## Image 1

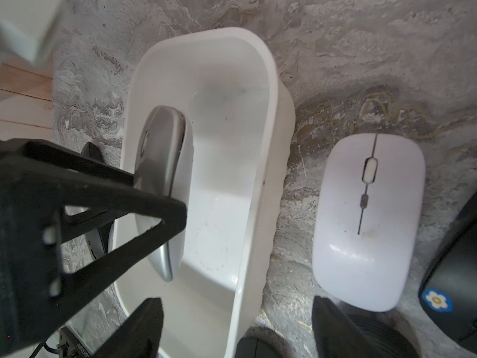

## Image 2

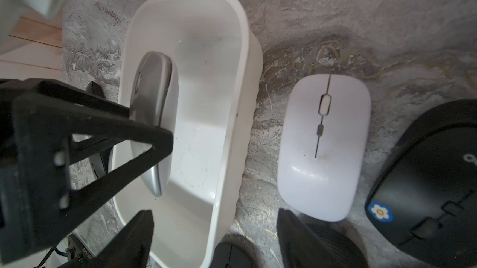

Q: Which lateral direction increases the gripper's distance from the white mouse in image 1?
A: left
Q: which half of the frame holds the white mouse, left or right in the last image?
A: right
